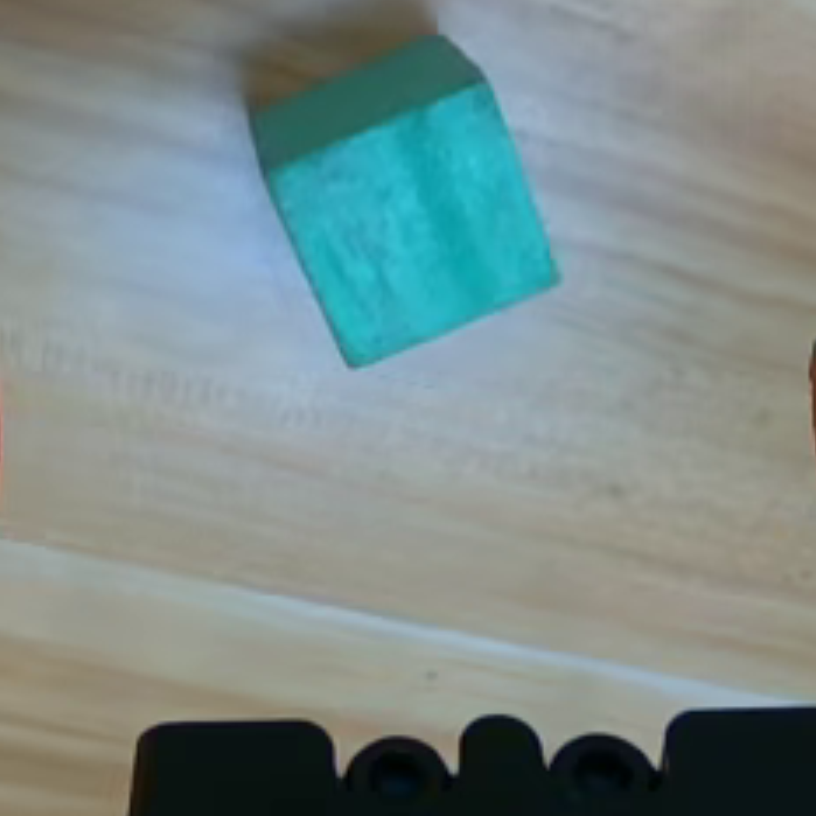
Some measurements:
How much jaw opening does the teal-green cube require?
Answer: Approximately 40 mm.
What's the distance to the teal-green cube from the camera position?
Answer: Approximately 229 mm.
